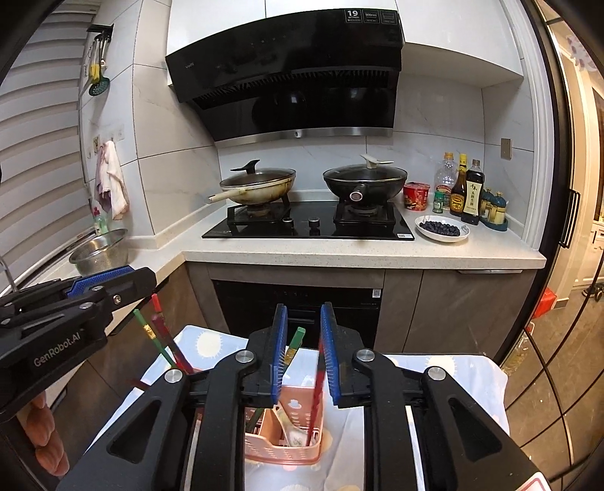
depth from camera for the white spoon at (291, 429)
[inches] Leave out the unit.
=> 9.5
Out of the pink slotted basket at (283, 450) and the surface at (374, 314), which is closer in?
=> pink slotted basket at (283, 450)
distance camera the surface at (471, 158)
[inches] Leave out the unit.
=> 35.5
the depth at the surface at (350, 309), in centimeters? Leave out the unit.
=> 74.6
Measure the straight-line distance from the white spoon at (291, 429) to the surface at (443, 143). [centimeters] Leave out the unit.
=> 124.5
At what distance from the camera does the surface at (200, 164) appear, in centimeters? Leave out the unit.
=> 101.7
